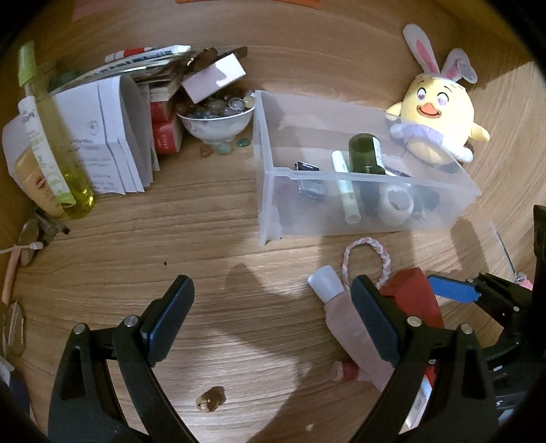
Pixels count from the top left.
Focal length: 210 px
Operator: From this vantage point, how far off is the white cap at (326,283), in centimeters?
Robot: 13.8 cm.
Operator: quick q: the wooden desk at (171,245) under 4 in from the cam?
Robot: No.
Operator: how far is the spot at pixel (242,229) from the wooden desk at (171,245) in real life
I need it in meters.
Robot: 0.066 m.
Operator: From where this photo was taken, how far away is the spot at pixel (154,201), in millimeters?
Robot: 197 mm.
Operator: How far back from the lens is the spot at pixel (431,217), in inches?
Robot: 7.2 in.
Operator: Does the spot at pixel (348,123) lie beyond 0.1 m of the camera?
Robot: Yes.
